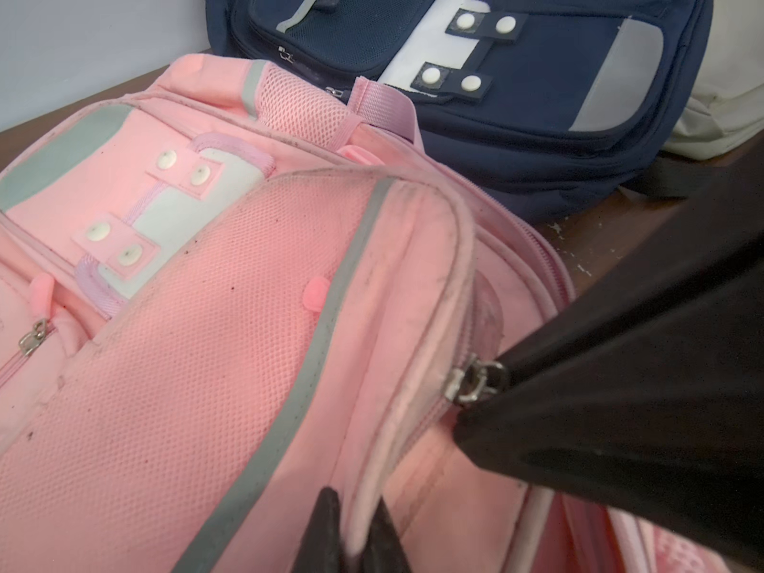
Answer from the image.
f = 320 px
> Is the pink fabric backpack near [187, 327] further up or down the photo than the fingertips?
Up
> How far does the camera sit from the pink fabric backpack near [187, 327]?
5 in
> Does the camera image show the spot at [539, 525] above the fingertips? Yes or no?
No
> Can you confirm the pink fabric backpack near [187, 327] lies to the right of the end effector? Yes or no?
No
